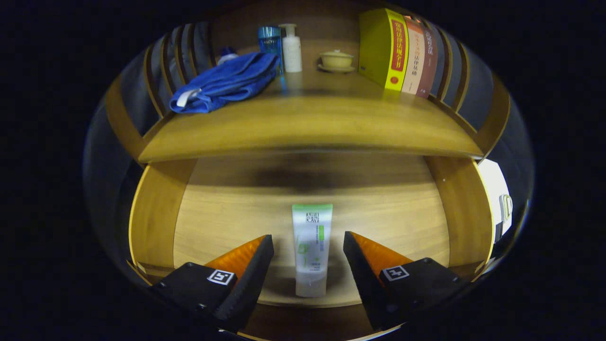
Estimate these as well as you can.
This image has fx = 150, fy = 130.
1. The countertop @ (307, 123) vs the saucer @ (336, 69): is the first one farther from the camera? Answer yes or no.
No
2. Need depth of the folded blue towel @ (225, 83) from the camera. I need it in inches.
5.8 in
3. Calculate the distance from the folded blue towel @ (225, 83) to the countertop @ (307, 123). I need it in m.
0.143 m
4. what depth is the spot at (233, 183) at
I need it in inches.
9.8 in
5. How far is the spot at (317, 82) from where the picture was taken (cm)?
22.0 cm
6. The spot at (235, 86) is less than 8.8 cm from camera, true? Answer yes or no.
No
